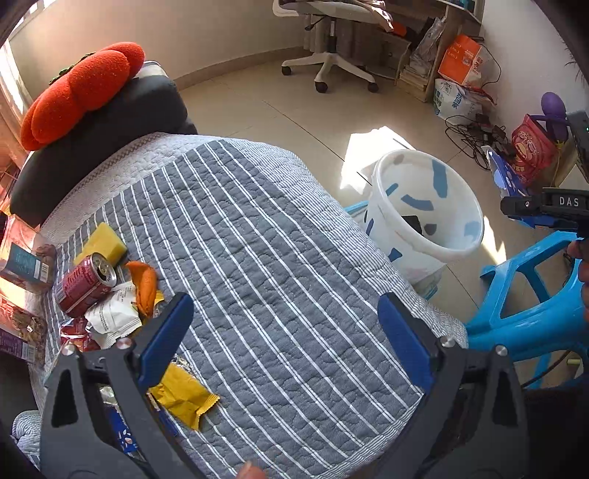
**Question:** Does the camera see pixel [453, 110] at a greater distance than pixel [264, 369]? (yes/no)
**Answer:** Yes

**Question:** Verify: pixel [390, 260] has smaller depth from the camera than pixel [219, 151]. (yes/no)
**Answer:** Yes

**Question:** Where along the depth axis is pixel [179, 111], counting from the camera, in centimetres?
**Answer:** About 38.8 cm

